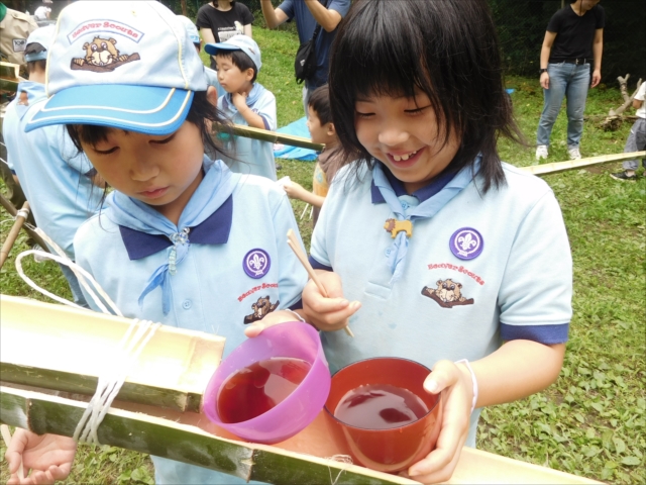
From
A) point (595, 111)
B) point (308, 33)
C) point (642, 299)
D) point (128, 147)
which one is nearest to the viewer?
point (128, 147)

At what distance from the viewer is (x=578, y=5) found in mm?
5723

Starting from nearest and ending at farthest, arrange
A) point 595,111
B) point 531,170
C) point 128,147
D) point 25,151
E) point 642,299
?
1. point 128,147
2. point 25,151
3. point 531,170
4. point 642,299
5. point 595,111

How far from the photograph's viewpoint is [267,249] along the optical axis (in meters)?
1.33

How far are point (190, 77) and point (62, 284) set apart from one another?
10.7 ft

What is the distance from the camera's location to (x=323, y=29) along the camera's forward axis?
3773 millimetres

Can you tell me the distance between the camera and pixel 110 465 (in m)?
2.42

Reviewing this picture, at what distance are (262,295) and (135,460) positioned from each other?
1689 mm

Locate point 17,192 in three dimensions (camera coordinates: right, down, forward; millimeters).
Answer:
(-2330, -381, 3598)

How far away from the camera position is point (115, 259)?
1244 mm

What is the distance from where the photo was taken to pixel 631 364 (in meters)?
2.92

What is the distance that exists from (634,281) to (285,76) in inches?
362

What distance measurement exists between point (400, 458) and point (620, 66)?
1265 cm

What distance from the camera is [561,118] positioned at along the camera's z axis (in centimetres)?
848

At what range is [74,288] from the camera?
2.83 m

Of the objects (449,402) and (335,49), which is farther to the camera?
(335,49)

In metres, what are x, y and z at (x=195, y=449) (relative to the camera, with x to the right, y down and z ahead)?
(-0.21, 0.34, 0.77)

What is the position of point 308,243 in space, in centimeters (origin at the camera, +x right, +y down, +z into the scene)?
(-13, 0, 424)

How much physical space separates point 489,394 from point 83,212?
83.6 inches

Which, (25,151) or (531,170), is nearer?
(25,151)

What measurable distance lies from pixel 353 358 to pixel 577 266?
11.0ft

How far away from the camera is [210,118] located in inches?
51.8

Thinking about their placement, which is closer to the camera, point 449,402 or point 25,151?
point 449,402
